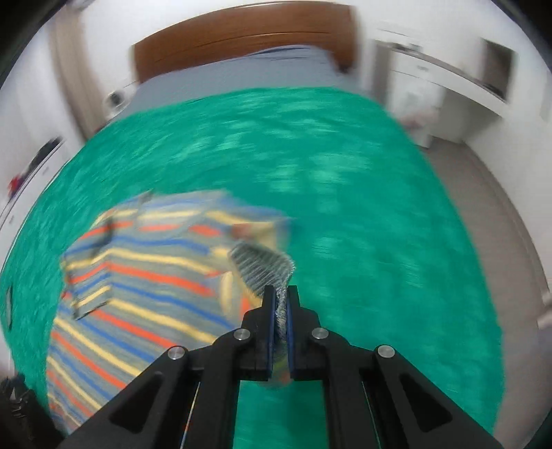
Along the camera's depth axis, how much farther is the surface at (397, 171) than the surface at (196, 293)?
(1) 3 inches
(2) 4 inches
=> 2
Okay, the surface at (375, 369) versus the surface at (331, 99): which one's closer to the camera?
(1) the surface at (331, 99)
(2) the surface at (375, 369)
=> 2
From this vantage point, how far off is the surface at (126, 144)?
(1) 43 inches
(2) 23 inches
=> 2
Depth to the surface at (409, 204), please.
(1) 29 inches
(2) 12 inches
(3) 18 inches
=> 2
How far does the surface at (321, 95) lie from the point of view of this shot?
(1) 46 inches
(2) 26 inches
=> 2
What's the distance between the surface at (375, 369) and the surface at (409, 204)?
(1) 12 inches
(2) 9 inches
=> 1
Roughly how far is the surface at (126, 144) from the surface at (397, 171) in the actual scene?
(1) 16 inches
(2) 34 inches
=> 2
